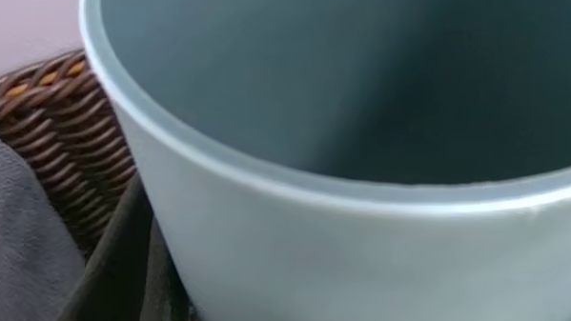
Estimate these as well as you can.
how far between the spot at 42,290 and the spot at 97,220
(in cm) About 7.1 centimetres.
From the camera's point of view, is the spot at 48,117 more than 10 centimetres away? Yes.
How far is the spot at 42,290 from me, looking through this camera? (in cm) About 20.0 centimetres.
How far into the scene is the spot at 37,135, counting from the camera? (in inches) About 8.8 inches.
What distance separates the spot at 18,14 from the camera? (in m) About 0.201 metres.
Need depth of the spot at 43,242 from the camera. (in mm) About 208 millimetres.
